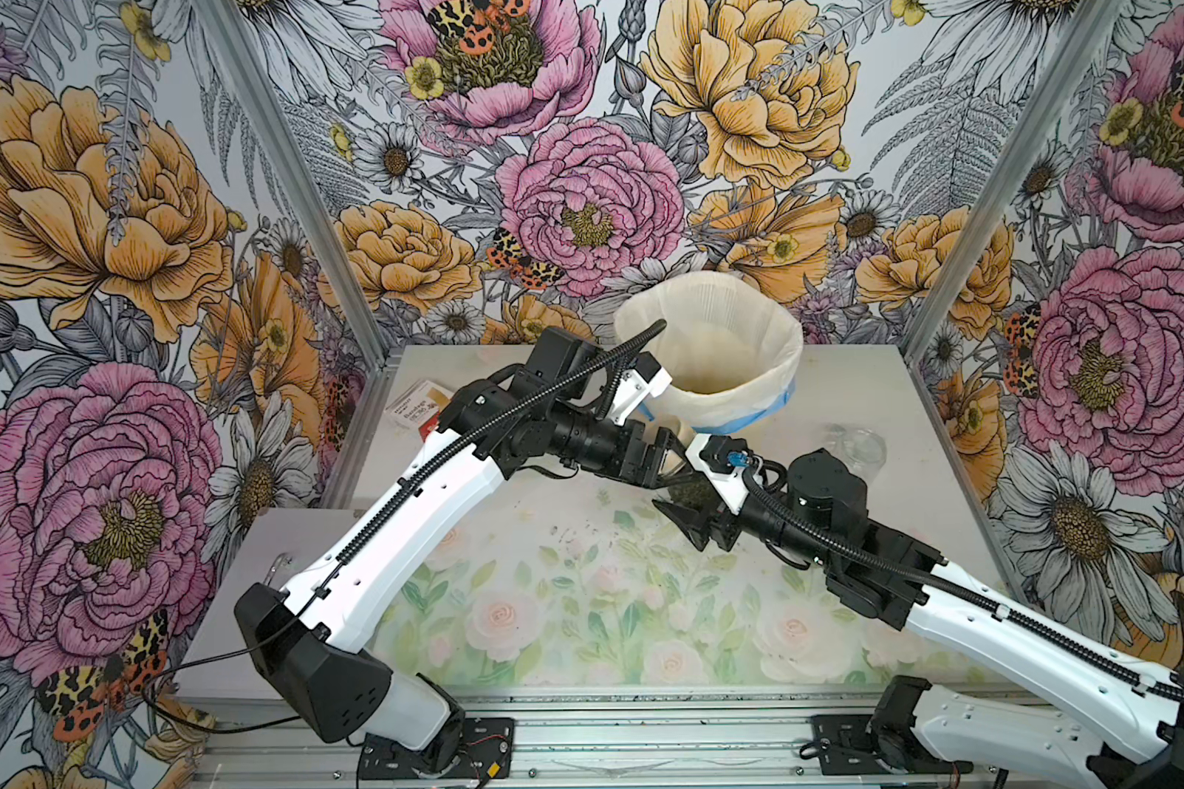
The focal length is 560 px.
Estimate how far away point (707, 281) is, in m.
0.947
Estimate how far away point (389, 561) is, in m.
0.432
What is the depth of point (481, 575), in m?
0.914
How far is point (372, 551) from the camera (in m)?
0.433
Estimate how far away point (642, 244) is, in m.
1.072
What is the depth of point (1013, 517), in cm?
96.7
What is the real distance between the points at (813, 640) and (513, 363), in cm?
63.7
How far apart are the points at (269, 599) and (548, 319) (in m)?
0.867
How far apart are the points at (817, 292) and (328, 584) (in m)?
1.041
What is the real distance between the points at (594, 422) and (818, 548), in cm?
26.1
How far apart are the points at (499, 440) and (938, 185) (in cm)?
93.0
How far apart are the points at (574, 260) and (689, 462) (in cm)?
62.7
